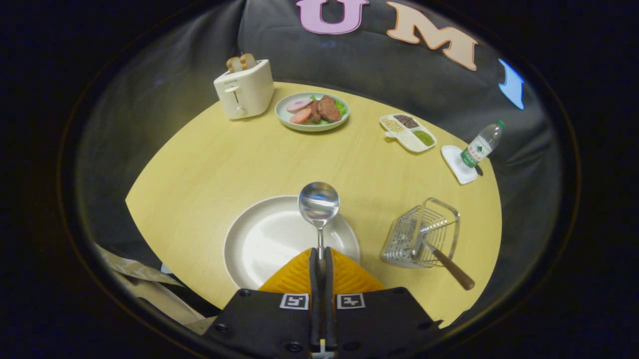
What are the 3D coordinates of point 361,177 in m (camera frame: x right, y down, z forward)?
(0.080, -0.020, 0.329)

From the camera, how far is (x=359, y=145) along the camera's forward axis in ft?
1.235

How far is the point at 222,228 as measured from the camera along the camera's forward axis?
264mm

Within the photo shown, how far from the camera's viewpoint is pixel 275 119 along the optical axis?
1.381ft

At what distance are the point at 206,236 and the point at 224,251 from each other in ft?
0.266

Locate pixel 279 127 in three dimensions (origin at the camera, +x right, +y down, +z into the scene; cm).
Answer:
(-11.5, -18.1, 40.3)

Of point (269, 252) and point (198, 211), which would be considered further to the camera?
point (198, 211)

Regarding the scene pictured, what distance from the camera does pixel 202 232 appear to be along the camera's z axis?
25.4 cm

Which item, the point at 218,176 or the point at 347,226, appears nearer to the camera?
the point at 347,226

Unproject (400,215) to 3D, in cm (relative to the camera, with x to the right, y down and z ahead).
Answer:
(15.1, 6.6, 28.9)

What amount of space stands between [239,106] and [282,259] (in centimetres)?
45.2

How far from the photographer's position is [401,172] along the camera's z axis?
339mm

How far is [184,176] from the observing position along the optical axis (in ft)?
1.051

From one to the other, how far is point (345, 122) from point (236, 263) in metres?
0.460

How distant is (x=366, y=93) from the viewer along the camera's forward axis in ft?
1.799

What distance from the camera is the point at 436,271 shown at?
220 millimetres

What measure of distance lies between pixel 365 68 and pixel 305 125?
0.405 metres

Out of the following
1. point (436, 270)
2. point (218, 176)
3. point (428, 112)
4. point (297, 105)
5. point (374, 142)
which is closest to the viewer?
point (436, 270)

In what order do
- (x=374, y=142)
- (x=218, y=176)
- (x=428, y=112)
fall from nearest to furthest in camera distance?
1. (x=218, y=176)
2. (x=374, y=142)
3. (x=428, y=112)

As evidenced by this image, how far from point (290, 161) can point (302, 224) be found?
0.521 ft

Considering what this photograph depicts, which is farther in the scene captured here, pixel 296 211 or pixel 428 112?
pixel 428 112

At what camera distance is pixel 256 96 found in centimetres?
36.1

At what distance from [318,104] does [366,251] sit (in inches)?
17.04
